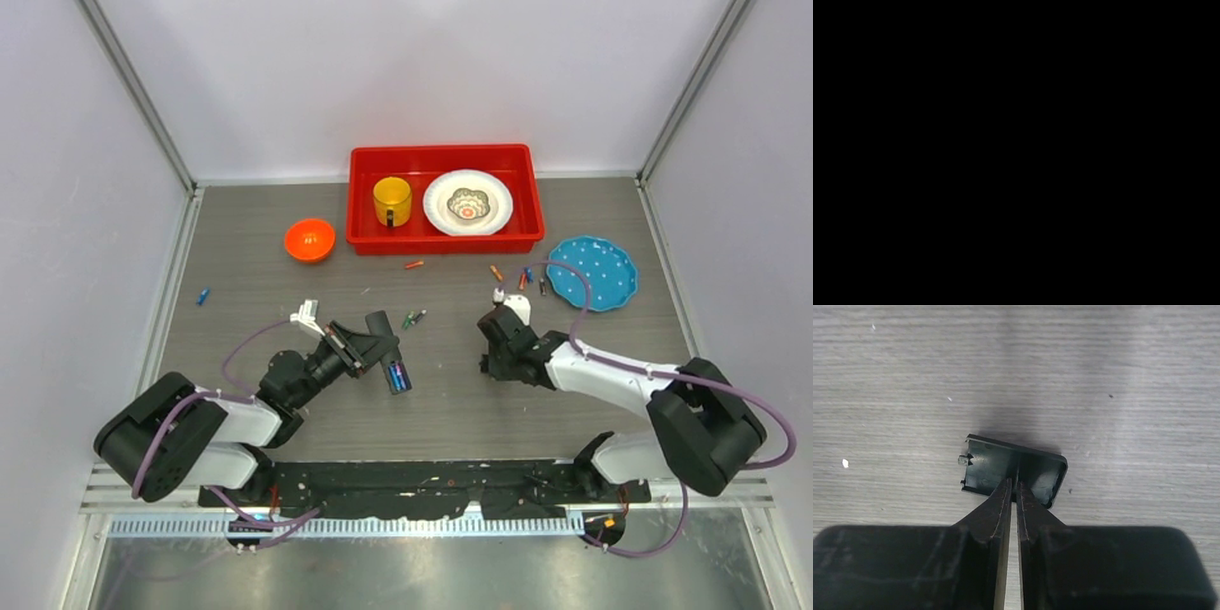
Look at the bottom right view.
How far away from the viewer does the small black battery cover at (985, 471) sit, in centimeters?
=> 14.8 centimeters
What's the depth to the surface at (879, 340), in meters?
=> 0.131 meters
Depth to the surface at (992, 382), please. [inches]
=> 5.3 inches
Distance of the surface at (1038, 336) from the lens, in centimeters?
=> 12.5 centimeters
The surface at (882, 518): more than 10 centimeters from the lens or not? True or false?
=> True
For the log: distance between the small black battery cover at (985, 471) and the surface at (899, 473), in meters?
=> 0.055 meters
